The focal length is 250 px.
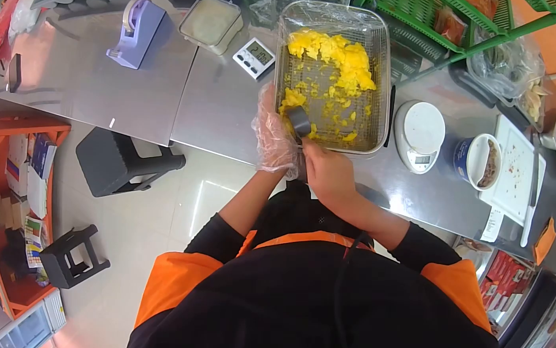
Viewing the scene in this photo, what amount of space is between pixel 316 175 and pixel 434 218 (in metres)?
0.38

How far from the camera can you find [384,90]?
409mm

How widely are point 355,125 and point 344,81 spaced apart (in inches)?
3.61

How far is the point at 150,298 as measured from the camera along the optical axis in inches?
10.30

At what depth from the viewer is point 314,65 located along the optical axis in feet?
1.48

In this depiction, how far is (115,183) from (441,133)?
1.18 m

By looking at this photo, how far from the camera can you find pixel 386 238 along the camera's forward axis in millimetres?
330

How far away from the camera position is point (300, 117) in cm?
41.4

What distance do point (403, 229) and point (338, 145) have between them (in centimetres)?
20.5

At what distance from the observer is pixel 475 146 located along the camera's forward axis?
0.42 m

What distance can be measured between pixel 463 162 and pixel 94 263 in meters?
2.14

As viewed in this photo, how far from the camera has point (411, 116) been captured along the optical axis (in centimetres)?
43.3

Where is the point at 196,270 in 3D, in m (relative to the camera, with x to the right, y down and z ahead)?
(-0.112, 0.132, 0.306)

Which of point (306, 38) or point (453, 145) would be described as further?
point (453, 145)

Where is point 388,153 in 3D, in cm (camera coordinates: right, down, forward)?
(23.3, -4.5, 48.1)

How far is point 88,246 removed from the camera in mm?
1331

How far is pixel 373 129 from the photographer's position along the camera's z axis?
0.44 metres

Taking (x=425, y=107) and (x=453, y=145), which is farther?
(x=453, y=145)

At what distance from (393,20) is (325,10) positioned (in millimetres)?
204

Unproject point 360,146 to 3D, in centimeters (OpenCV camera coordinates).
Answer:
(16.3, -5.6, 46.3)
